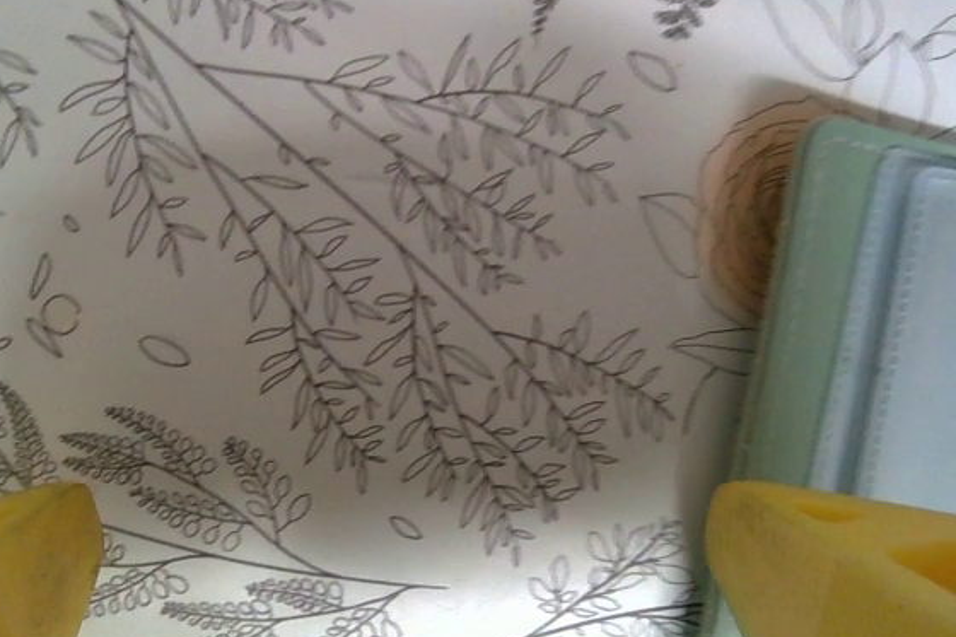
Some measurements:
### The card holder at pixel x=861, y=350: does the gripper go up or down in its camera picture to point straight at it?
Up

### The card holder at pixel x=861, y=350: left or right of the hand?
Right

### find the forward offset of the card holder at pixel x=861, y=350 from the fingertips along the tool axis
~23 mm

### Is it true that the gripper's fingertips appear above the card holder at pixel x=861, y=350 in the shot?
No

